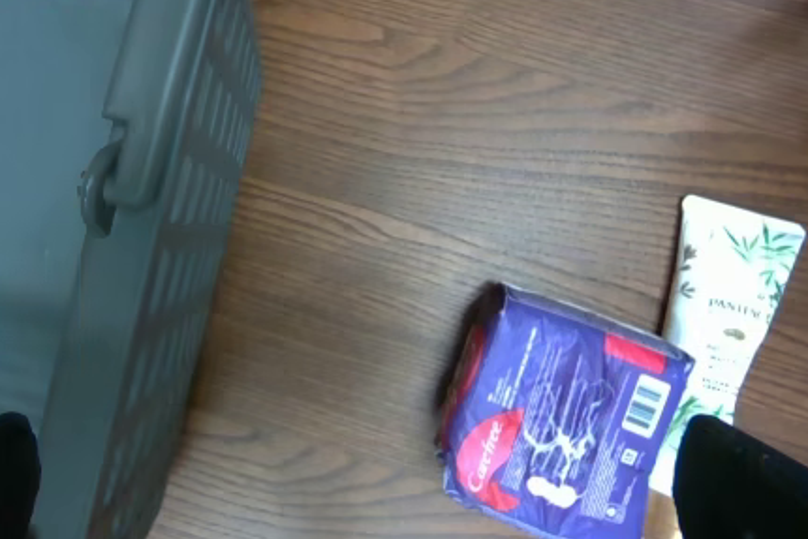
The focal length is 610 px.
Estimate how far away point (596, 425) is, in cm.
34.7
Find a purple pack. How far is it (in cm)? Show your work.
Location: (572, 380)
Opposite edges: (526, 528), (591, 314)
Span in the image = sqrt((591 - 526)**2 + (528 - 314)**2) = 224 px
Actual span ~ 12.8 cm
Distance from the camera = focal length * actual span / span in the image = 610 * 12.8 / 224 = 34.9 cm
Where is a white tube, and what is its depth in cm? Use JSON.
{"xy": [739, 246], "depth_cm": 38.3}
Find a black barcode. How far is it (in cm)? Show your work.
Location: (651, 393)
Opposite edges: (636, 433), (655, 380)
Span in the image = sqrt((655 - 636)**2 + (433 - 380)**2) = 56 px
Actual span ~ 3.2 cm
Distance from the camera = focal length * actual span / span in the image = 610 * 3.2 / 56 = 34.9 cm
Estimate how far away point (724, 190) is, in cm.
40.4
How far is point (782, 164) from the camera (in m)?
0.403
